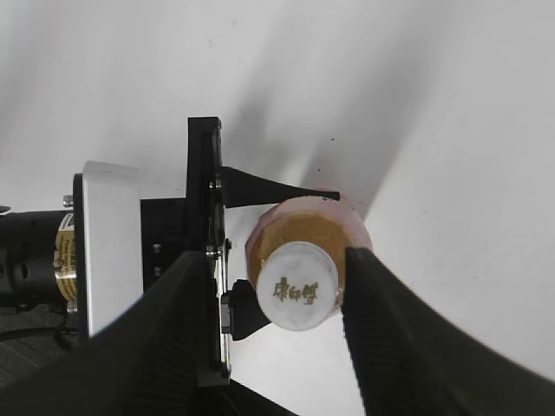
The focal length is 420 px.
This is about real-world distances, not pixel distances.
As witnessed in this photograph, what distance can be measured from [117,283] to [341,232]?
0.094 meters

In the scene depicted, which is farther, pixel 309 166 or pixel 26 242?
pixel 309 166

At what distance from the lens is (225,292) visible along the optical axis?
0.823 ft

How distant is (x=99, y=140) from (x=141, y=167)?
0.048 meters

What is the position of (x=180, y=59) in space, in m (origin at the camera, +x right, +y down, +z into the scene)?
(-0.088, -0.119, 0.381)

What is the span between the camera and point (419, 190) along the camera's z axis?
1.155 ft

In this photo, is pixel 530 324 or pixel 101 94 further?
pixel 101 94

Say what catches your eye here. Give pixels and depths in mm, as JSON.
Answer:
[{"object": "cap", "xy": [298, 298], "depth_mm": 146}]

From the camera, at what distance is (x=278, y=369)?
37.7cm

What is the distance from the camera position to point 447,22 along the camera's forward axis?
0.343 metres

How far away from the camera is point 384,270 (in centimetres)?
10.1

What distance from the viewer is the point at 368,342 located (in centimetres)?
9.6

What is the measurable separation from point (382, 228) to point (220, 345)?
17.3cm

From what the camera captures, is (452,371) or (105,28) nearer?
(452,371)

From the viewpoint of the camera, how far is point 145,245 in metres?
0.216

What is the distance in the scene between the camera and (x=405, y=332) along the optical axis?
78mm

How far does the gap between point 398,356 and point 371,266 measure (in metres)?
0.031

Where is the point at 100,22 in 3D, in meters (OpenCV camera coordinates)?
(-0.164, -0.155, 0.392)
